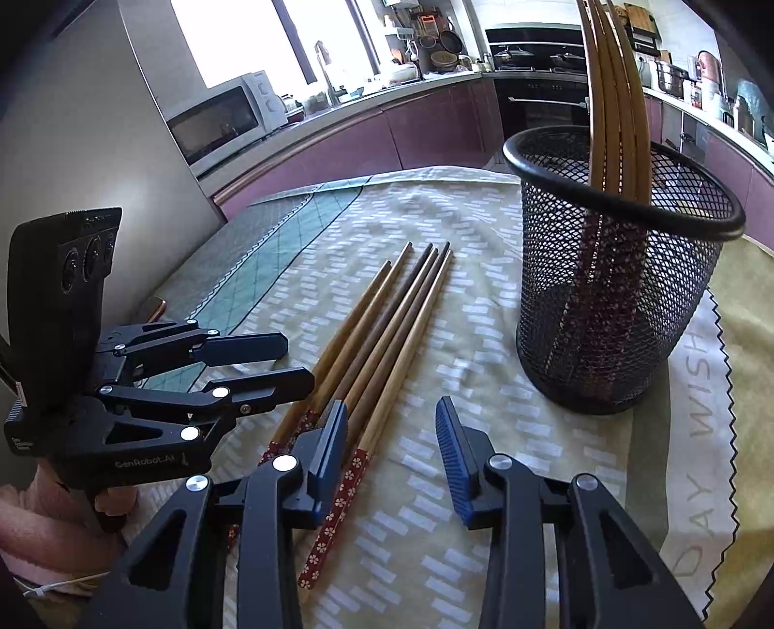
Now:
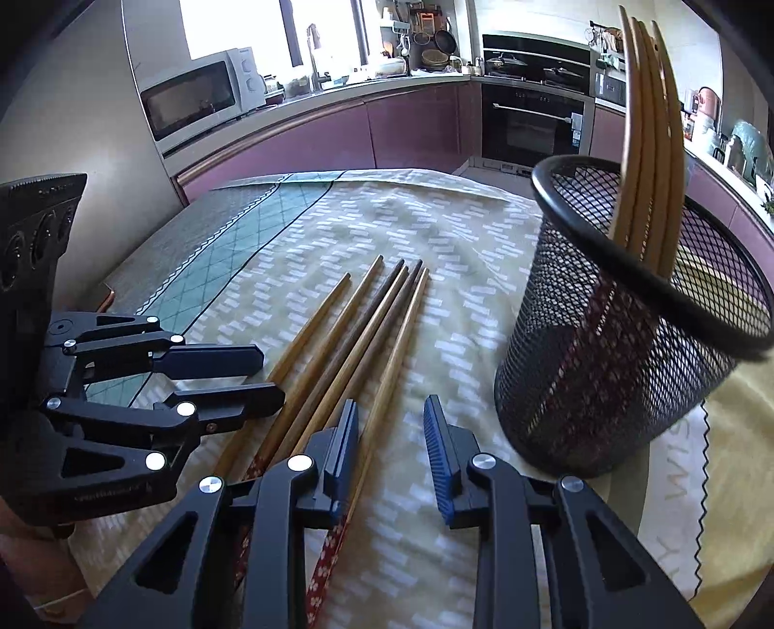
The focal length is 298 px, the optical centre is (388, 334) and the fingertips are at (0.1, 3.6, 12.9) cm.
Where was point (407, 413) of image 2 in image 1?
[439, 365]
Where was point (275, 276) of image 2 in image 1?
[319, 269]
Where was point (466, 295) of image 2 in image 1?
[487, 266]
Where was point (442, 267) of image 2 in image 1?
[465, 246]
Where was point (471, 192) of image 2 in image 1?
[487, 181]
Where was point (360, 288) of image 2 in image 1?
[393, 270]
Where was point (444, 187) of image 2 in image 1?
[462, 179]
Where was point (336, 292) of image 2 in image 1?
[380, 274]
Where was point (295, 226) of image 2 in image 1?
[333, 227]
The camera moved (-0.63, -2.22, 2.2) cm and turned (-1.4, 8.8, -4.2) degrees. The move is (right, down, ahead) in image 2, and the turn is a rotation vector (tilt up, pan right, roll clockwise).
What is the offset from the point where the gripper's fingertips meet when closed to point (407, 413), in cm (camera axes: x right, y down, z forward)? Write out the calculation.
In image 1: (439, 365)
Lens distortion: small
With the camera's turn undone = (439, 365) rotated by (1.4, -8.8, 4.2) degrees = (391, 359)
Disparity in y = 359 - 413 = -54 px
Pixels from centre = 359 - 334 = 25 px
Depth = (focal length * move down - pixels from centre * move ahead) / disparity = (298 * (-2.22) - 25 * 2.2) / (-54) = (-661.56 - 55) / (-54) = -716.56 / (-54) = 13.3 cm
Right of the camera = (x - centre x) * depth / focal length = (407 - 388) * 13.3 / 298 = 0.8 cm
Down from the camera = (y - centre y) * depth / focal length = (413 - 334) * 13.3 / 298 = 3.5 cm
Offset = (right, down, depth) - fingertips = (0.8, 3.5, 13.3) - (0.1, 3.6, 12.9) = (0.7, -0.1, 0.4) cm
Would the fingertips close on that exact spot? yes
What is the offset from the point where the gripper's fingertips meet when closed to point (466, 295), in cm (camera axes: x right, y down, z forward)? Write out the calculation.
In image 1: (487, 266)
Lens distortion: too large to triangulate
Depth by eye ~ 16.9 cm
Right of the camera = (x - centre x) * depth / focal length = (466 - 388) * 16.9 / 298 = 4.4 cm
Down from the camera = (y - centre y) * depth / focal length = (295 - 334) * 16.9 / 298 = -2.2 cm
Offset = (right, down, depth) - fingertips = (4.4, -2.2, 16.9) - (0.1, 3.6, 12.9) = (4.3, -5.8, 4.0) cm
Would the fingertips close on that exact spot? no
